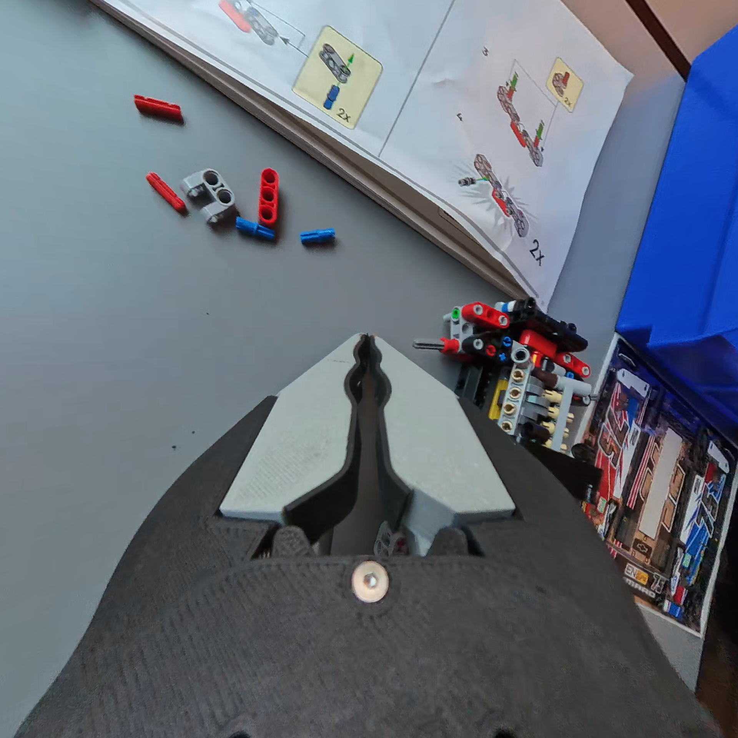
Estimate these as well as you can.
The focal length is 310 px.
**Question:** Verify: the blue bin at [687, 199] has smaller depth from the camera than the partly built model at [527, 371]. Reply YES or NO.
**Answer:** NO

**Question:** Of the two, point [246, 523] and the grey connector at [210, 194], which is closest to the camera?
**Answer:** Point [246, 523] is in front.

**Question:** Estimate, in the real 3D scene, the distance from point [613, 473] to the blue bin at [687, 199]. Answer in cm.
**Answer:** My estimate is 19.5 cm.

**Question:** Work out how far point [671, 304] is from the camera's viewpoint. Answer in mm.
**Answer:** 191 mm from the camera.

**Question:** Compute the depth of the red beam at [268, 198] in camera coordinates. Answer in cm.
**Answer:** Looks like 13.6 cm.

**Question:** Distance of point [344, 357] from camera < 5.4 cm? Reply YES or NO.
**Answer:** NO

